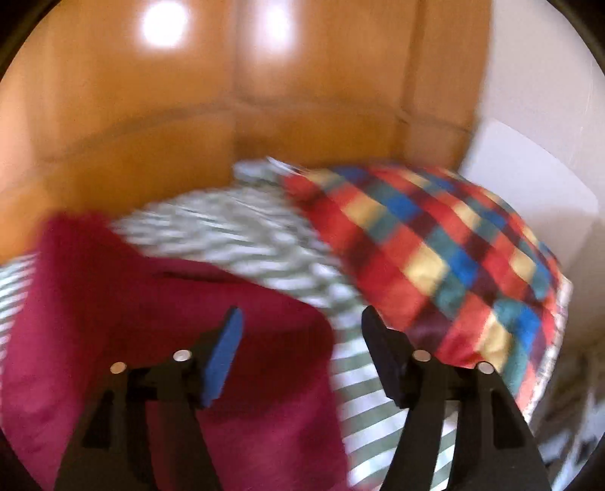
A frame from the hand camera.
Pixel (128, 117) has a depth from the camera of 25.8 cm.
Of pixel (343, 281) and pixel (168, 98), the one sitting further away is pixel (168, 98).
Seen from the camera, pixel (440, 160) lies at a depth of 66.9 cm.
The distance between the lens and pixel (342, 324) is 21.5 cm.
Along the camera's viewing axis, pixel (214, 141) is 37.2 cm out.
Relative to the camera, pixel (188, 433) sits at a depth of 3.9 cm.
